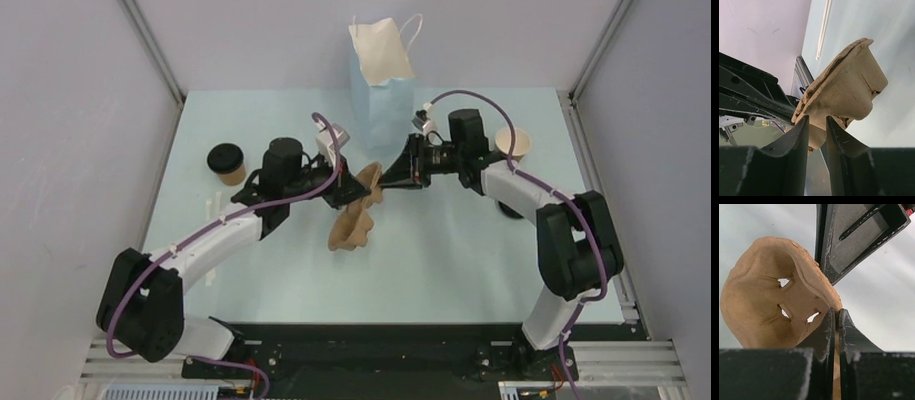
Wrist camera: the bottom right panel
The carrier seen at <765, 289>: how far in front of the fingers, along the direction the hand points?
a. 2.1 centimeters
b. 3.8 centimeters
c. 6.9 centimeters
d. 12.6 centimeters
b.
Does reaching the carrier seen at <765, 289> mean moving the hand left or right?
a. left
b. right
a.
